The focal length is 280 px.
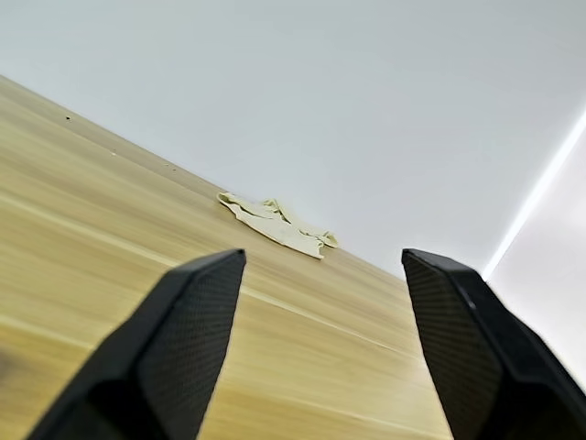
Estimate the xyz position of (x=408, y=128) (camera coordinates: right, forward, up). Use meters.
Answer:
(0.250, 0.619, 0.236)

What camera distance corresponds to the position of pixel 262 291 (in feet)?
1.026

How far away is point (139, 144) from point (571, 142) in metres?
1.054

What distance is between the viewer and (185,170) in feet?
1.834

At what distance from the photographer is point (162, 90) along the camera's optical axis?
1.651ft

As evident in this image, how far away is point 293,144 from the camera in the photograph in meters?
0.578

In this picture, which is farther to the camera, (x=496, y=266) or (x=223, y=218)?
(x=496, y=266)

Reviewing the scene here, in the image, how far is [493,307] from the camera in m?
0.061

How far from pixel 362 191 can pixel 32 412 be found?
61.5 centimetres

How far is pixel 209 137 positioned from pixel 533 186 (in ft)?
2.768

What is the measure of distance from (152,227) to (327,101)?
1.414ft

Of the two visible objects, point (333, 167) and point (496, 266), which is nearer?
point (333, 167)

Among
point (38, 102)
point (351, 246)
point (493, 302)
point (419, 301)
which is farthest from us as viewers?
point (351, 246)

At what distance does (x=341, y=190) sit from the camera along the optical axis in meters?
0.631

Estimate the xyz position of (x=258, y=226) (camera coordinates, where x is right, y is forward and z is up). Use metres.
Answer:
(-0.071, 0.525, 0.016)

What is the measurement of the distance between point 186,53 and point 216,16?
83mm

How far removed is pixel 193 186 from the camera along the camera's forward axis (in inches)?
20.58

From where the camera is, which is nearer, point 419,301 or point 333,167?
point 419,301

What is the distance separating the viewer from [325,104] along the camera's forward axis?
567mm

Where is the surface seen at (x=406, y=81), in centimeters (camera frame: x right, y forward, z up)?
(23.1, 58.3, 32.2)

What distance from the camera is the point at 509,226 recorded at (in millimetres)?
777

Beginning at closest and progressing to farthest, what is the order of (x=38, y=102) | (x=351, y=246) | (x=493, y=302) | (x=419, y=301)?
(x=493, y=302) → (x=419, y=301) → (x=38, y=102) → (x=351, y=246)

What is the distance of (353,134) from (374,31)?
0.620 feet
